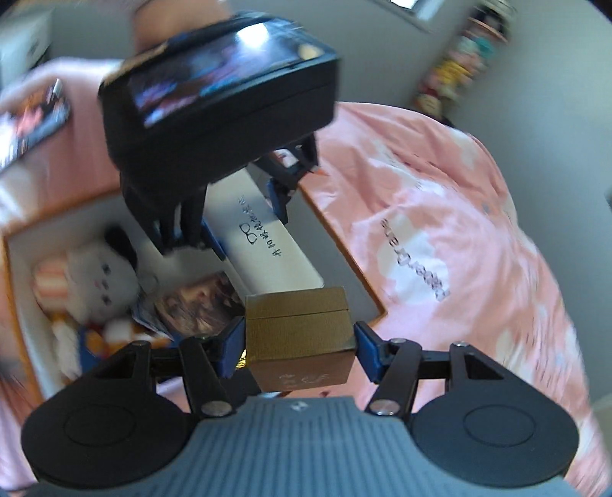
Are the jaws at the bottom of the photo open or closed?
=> They are closed around a small brown box.
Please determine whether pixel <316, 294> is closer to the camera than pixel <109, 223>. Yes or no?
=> Yes.
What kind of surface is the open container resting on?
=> Pink patterned bedding
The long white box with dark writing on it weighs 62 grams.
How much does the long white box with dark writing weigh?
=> 62 grams
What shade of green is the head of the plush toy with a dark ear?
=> It isn't green; it's greyish white
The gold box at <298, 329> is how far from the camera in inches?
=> That's 5.0 inches.
